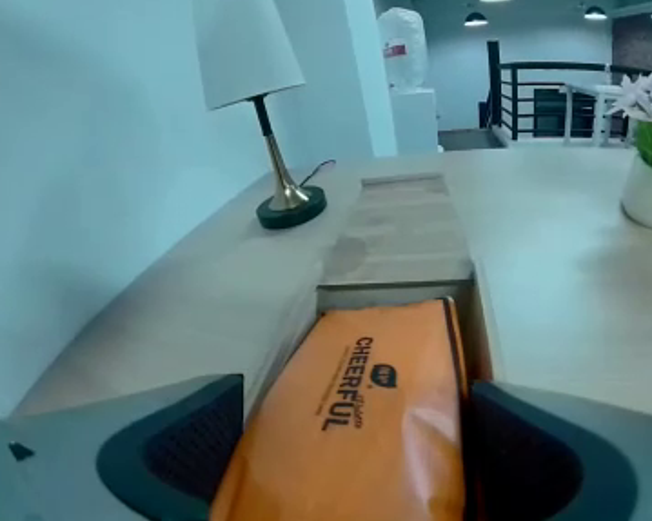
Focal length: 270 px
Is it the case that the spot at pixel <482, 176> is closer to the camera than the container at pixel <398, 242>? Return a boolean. False
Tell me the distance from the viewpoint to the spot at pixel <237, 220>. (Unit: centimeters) Around 54.6cm.
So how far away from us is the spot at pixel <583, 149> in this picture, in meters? Around 0.433m.
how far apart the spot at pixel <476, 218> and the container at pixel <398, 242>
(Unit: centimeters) Around 19.5cm.
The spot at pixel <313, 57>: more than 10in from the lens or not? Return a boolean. True
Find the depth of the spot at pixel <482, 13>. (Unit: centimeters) Around 323.9cm.
